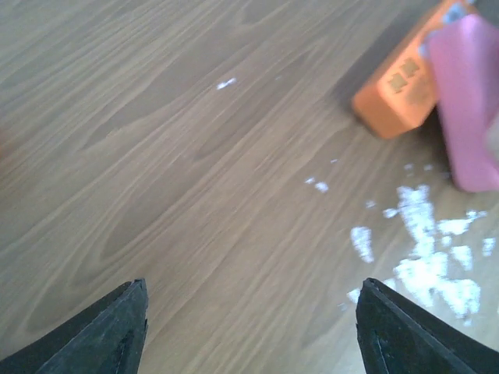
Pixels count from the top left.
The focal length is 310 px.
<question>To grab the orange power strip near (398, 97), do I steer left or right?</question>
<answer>right</answer>
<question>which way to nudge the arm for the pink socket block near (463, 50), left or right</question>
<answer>right</answer>
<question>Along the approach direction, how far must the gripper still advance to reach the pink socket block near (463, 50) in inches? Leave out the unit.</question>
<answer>7.2</answer>
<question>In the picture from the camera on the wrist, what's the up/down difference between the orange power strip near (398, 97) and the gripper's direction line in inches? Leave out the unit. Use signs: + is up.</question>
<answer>1.4</answer>
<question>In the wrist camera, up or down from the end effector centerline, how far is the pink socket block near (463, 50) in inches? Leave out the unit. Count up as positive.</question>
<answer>2.7</answer>
